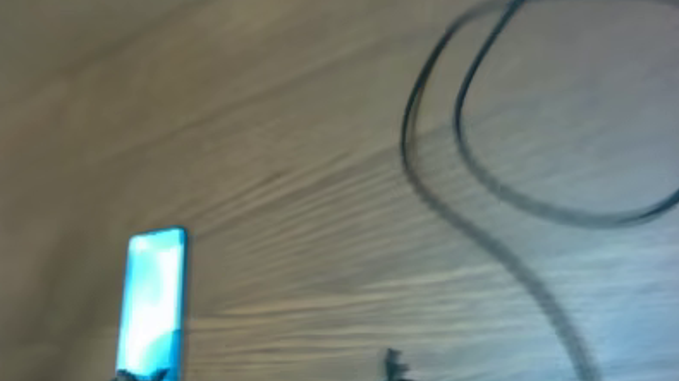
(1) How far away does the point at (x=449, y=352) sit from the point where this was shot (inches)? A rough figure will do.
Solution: 16 in.
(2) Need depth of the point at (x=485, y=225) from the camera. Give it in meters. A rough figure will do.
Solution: 0.42 m.
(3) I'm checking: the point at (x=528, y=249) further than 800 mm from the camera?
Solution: Nope.
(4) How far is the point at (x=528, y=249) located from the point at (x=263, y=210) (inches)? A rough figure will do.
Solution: 9 in.
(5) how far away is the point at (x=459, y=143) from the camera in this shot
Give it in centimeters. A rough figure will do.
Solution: 45 cm.
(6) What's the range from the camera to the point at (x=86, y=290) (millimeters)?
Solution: 587 mm.
